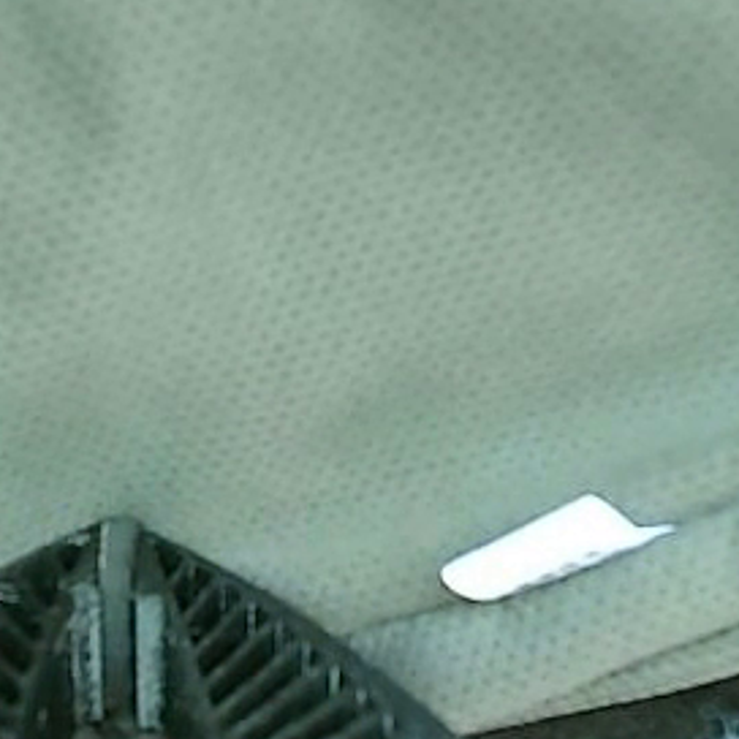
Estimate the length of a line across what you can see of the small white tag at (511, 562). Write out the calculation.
Real size ≈ 2.3 cm
Opposite edges: (448, 589), (623, 516)
Size in pixels = √((623 - 448)² + (589 - 516)²) = 190 px
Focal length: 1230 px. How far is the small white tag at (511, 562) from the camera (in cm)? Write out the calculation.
Depth = focal length · real size / size in pixels = 1230 · 2.3 / 190 = 14.9 cm
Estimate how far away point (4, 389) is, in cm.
13.9
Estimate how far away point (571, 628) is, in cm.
14.8
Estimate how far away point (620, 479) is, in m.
0.150
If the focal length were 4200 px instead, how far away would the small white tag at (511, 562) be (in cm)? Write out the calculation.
Depth = focal length · real size / size in pixels = 4200 · 2.3 / 190 = 50.8 cm
